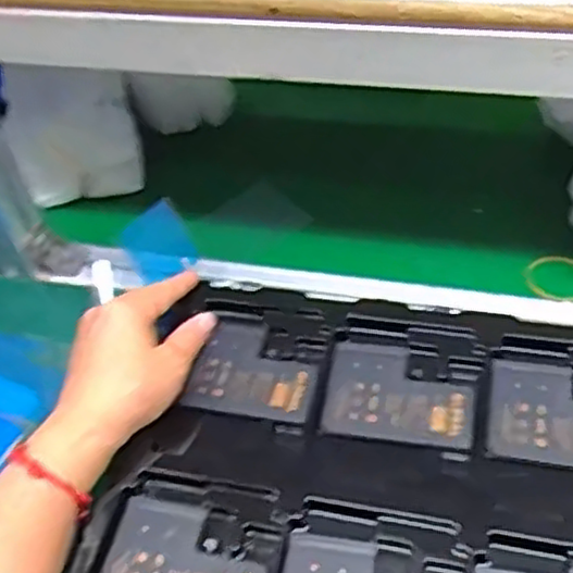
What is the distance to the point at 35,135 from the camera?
26.30 inches

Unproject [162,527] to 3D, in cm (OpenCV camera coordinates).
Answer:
(-7.0, 13.6, 44.6)

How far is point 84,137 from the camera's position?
27.37 inches

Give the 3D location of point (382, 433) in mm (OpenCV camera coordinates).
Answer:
(57, 88, 469)

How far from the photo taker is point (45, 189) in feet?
2.116

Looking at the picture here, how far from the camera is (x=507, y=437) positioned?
1.501 feet

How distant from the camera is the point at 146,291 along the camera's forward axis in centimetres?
50.3

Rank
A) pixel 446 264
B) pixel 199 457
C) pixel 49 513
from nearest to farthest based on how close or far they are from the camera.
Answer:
pixel 49 513
pixel 199 457
pixel 446 264

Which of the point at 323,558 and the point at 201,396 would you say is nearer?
the point at 323,558

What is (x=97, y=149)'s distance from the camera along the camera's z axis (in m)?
0.720

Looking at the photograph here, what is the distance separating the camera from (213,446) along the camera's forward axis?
487mm

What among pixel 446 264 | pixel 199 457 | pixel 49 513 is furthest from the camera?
pixel 446 264

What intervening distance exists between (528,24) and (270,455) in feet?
0.938

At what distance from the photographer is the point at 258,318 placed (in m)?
0.536

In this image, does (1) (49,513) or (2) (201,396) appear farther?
(2) (201,396)

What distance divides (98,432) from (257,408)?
0.099 metres

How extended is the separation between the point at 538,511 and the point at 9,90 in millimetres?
485

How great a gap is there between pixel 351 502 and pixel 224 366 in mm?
125

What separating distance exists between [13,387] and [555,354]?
0.378m

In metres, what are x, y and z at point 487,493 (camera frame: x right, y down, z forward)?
(0.112, 0.115, 0.437)

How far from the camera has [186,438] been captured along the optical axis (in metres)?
0.511

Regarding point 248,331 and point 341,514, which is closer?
point 341,514

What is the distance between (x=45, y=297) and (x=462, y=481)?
1.127 feet
